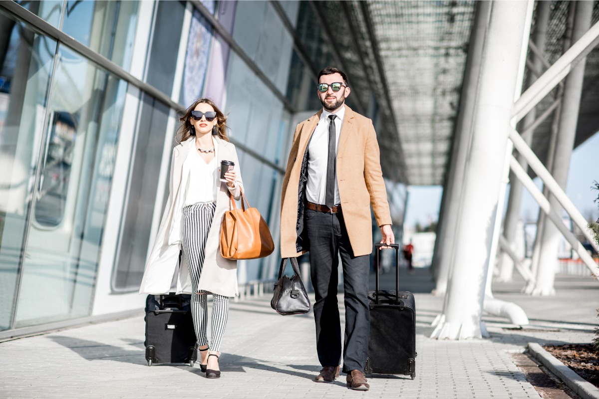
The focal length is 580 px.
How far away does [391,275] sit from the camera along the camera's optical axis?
108 ft

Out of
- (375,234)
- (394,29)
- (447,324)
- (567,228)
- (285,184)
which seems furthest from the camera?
(375,234)

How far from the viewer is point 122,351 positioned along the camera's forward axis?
5.35 m

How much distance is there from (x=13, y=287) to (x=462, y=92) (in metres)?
17.1

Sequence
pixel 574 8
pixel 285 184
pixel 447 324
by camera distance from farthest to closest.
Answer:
pixel 574 8 > pixel 447 324 > pixel 285 184

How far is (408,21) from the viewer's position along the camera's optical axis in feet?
78.6

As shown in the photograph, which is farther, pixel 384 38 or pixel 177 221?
pixel 384 38

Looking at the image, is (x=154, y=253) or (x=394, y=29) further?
(x=394, y=29)

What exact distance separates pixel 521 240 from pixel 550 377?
174 ft

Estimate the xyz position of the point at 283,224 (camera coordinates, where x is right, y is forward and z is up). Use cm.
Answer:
(-11, 392, -17)

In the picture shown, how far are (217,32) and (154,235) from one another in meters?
4.46

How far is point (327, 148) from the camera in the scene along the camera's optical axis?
4.02m

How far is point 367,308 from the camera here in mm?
3926

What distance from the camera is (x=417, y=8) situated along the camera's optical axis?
22.9 metres

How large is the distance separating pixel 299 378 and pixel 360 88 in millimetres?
25043

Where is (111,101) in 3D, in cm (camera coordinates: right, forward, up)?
(-252, 785, 131)

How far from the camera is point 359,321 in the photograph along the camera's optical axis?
3.85m

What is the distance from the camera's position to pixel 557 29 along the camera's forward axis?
24500 millimetres

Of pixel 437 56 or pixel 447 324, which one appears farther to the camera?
pixel 437 56

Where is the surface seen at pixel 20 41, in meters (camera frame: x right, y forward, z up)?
(-2.73, 5.73, 1.55)

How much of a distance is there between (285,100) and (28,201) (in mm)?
12104

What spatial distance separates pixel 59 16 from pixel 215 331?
4.08 m

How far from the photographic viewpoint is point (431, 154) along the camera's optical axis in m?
58.8
